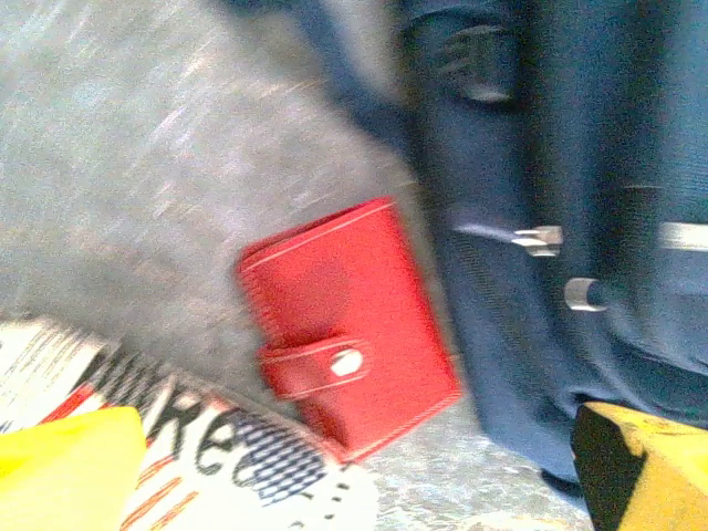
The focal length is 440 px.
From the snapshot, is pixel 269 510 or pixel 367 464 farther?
pixel 367 464

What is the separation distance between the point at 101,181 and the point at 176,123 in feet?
0.121

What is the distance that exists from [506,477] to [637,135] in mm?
192

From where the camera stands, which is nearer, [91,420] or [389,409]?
[91,420]

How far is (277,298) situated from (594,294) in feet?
0.410

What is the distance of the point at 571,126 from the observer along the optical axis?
0.165 metres

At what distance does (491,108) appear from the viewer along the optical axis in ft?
0.618

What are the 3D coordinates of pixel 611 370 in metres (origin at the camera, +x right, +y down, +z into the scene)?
(0.107, 0.042, 0.175)

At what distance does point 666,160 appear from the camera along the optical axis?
150 millimetres

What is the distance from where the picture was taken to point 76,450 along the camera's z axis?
75 millimetres

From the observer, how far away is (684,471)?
2.45 inches

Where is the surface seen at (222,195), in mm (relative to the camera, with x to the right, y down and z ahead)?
(-52, -30, 180)

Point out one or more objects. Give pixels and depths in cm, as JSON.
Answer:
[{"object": "red wallet", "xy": [349, 321], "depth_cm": 19.0}]

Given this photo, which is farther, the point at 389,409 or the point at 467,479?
the point at 467,479

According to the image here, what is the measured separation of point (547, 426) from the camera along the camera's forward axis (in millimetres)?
204

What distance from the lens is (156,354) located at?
0.552 feet

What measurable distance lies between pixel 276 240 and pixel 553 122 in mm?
122

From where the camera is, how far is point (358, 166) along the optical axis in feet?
0.686
